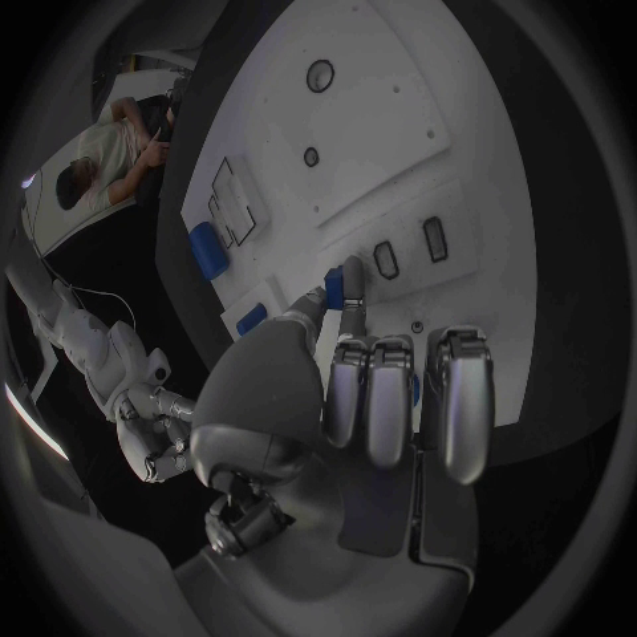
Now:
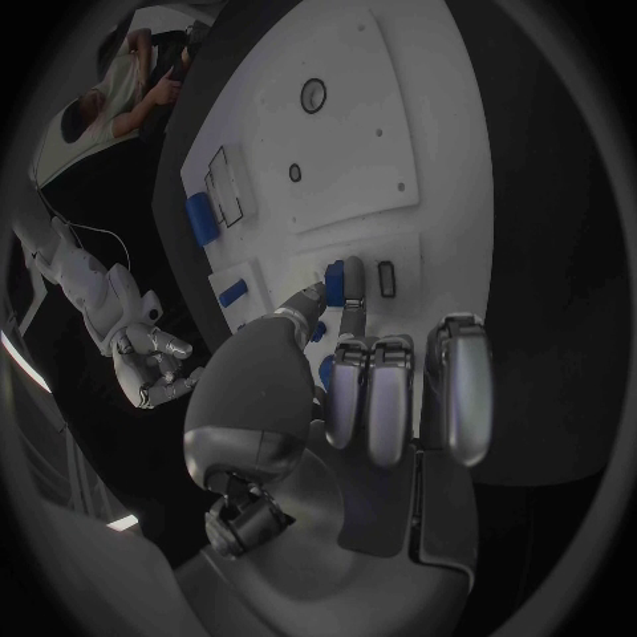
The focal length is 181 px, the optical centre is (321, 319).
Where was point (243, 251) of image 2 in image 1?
[258, 272]
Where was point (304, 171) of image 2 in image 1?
[321, 153]
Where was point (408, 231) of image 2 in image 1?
[445, 181]
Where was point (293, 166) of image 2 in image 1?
[309, 151]
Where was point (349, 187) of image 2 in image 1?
[376, 150]
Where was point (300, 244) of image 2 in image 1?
[325, 238]
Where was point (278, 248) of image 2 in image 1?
[298, 253]
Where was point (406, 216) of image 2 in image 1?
[440, 166]
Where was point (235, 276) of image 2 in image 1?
[251, 303]
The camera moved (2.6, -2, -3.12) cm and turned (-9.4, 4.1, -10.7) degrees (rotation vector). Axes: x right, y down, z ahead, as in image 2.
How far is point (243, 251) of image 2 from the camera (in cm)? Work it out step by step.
In image 1: (258, 272)
Lens distortion: too large to triangulate
Depth ≈ 22.2 cm
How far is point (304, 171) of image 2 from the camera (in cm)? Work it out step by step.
In image 1: (321, 153)
Lens distortion: too large to triangulate
Depth ≈ 12.3 cm
